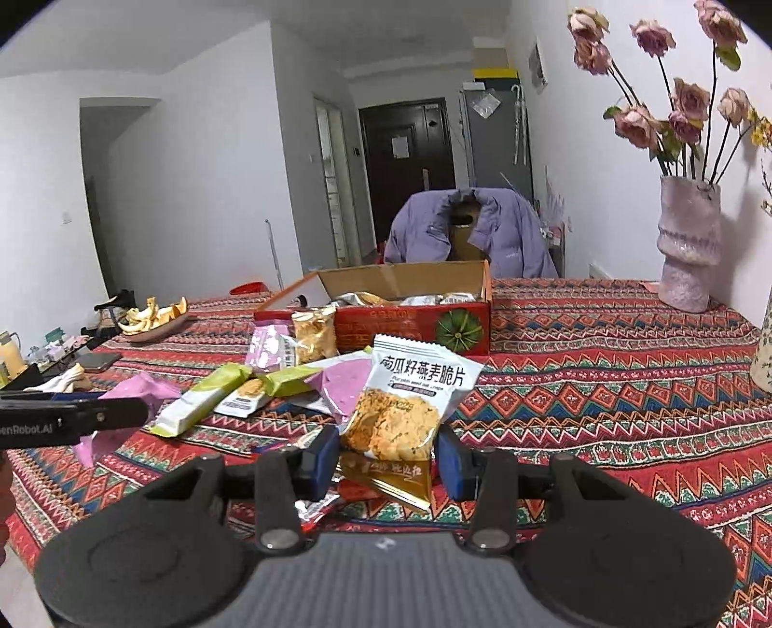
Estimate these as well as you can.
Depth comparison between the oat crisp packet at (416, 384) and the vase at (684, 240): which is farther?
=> vase
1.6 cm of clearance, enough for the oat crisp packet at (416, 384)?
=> No
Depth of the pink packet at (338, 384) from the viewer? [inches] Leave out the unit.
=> 13.8
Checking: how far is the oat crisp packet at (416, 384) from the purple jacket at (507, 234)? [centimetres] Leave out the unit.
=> 118.8
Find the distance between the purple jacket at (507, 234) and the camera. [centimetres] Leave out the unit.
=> 118.4
